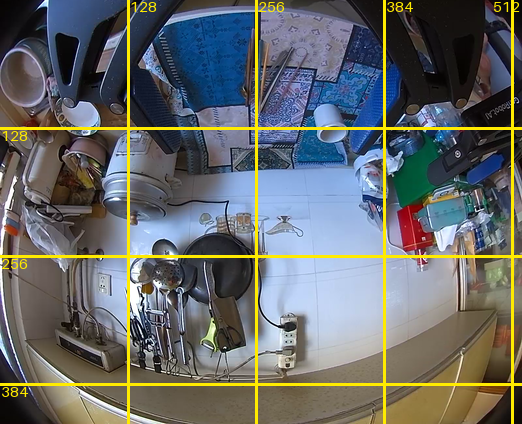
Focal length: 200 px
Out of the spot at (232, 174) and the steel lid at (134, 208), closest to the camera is the steel lid at (134, 208).
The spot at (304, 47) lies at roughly 13.7in from the camera.
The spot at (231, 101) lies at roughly 20.1in from the camera.
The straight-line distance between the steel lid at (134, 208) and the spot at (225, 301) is 15.4in.
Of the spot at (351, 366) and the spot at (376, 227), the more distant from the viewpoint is the spot at (376, 227).
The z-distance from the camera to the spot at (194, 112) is 20.6in.
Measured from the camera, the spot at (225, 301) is 21.4in away.
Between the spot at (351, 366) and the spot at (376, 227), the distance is 22.3in.
